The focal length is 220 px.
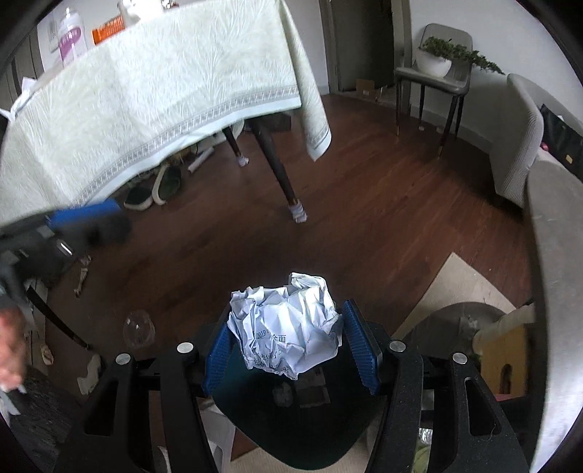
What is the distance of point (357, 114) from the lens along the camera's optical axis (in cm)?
139.4

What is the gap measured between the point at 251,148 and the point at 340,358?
1.173 meters

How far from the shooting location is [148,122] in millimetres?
285

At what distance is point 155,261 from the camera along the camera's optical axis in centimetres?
79.1

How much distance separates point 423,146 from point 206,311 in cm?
135.8

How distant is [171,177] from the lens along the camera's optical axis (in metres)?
1.033

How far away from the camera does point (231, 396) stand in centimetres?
30.6

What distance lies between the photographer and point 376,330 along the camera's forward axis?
91mm

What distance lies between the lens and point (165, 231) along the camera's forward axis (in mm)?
889

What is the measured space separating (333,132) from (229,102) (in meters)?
1.028

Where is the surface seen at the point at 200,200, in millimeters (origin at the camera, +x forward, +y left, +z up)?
(979, 427, 211)

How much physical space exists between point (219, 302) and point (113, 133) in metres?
0.545

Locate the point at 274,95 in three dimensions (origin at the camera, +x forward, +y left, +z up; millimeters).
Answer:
(375, 32, 302)

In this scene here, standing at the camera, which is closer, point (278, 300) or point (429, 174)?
point (278, 300)

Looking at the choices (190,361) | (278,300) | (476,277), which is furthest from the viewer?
(476,277)

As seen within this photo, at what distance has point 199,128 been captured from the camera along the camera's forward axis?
0.356 metres

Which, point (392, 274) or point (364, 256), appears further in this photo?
point (364, 256)

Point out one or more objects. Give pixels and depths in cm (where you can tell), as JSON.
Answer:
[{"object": "white cloth", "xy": [145, 84], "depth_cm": 23.8}, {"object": "open dark green bin", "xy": [291, 437]}]
